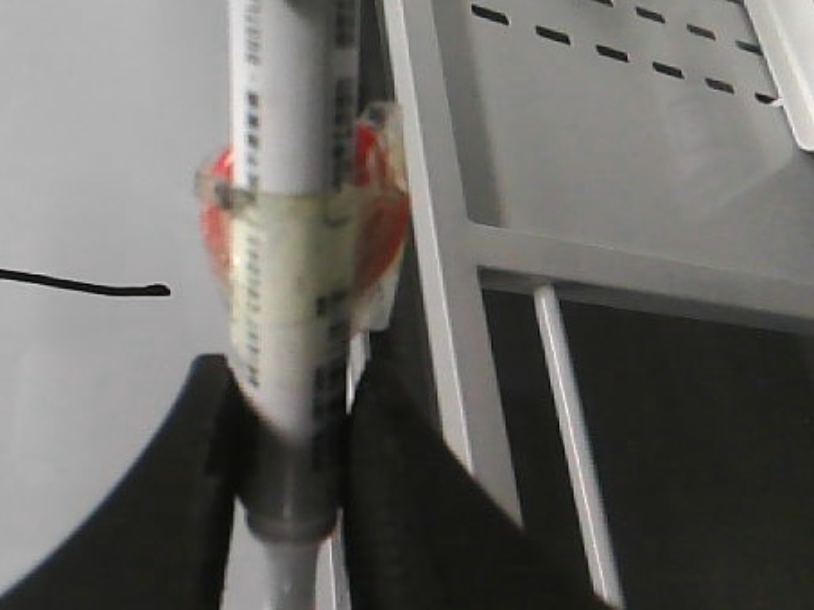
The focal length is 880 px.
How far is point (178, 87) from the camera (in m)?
0.31
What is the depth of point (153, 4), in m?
0.32
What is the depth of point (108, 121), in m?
0.29
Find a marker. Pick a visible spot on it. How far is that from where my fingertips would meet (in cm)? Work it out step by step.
Where the fingertips would meet: at (295, 425), depth ≈ 11.6 cm
Marker: at (294, 29), depth ≈ 8.4 cm
Forward = object depth - fingertip depth = 8.4 - 11.6 = -3.2 cm
Right of the fingertips ≈ 0.0 cm
Down from the fingertips ≈ -4.7 cm
Straight-line distance = sqrt(forward^2 + right^2 + down^2) = sqrt((-3.2)^2 + 0.0^2 + (-4.7)^2) = 5.7 cm
